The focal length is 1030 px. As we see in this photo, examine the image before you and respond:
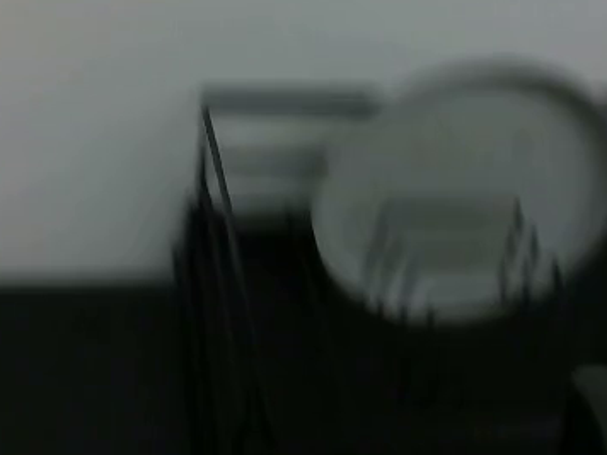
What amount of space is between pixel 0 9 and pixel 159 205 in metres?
0.180

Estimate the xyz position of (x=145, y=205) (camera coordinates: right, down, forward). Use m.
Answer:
(-0.111, -0.015, 0.719)

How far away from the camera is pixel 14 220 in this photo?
2.320 ft

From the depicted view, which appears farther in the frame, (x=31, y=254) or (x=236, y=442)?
(x=31, y=254)

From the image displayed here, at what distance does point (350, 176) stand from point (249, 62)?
104mm

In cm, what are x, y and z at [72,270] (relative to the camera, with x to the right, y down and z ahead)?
(-16.7, 3.1, 74.0)

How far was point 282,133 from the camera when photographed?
71.8cm

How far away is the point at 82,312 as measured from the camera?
0.714 m

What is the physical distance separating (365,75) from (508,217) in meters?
0.131

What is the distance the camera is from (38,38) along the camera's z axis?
62.7 centimetres

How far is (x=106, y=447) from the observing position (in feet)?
1.994

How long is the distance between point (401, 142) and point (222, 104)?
0.416 ft

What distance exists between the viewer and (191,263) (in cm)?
72.3

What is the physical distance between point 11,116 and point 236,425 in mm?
246

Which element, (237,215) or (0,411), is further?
(237,215)

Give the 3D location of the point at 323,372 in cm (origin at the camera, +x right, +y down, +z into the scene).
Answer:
(1.2, 9.2, 66.1)

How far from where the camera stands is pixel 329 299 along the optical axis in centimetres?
72.0

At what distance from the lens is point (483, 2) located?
669mm

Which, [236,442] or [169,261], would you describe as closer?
[236,442]

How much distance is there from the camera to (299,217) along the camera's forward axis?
0.769 meters

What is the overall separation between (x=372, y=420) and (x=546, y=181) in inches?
7.36
